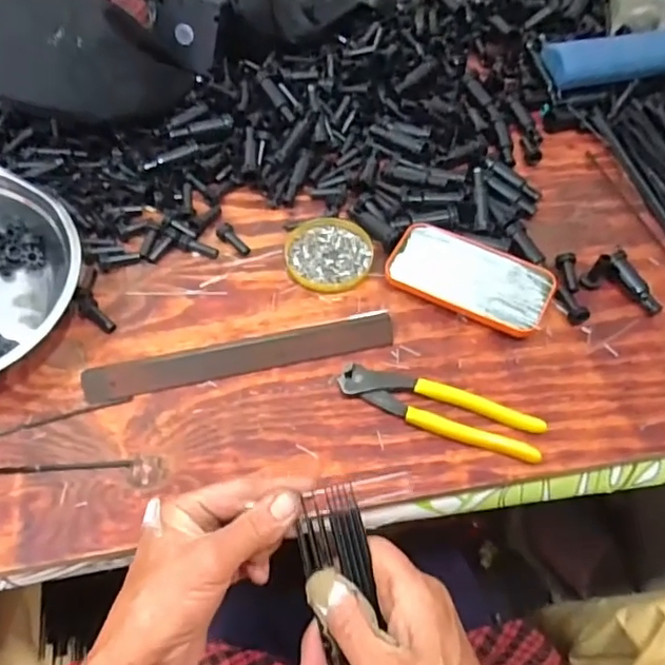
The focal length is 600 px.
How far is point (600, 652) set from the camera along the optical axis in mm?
681

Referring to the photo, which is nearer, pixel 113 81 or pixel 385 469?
pixel 385 469

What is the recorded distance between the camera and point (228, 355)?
512 mm

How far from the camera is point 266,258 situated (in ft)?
1.92

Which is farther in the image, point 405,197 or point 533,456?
point 405,197

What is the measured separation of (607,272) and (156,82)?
0.50 meters

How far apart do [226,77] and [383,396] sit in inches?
16.76

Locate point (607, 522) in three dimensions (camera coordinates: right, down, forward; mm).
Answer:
(520, 361, 1147)

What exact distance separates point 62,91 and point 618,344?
0.59 meters

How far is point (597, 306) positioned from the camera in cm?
57.1

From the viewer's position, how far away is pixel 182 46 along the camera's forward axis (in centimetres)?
66.4

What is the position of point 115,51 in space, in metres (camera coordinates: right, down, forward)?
(-0.223, -0.288, 0.606)

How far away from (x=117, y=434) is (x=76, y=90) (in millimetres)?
366

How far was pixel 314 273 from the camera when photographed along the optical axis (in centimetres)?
57.1

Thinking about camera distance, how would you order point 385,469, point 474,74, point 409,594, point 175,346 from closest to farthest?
point 409,594 → point 385,469 → point 175,346 → point 474,74

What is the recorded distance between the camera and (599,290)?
0.58m

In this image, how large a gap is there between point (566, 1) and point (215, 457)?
732mm

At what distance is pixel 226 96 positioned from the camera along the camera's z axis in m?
0.67

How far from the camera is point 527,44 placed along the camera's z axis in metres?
0.76

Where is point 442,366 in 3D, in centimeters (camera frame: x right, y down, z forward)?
(9.5, 3.0, 52.4)

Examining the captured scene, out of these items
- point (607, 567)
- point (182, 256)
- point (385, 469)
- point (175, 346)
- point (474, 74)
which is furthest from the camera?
point (607, 567)

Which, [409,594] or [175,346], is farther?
[175,346]

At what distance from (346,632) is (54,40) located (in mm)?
595
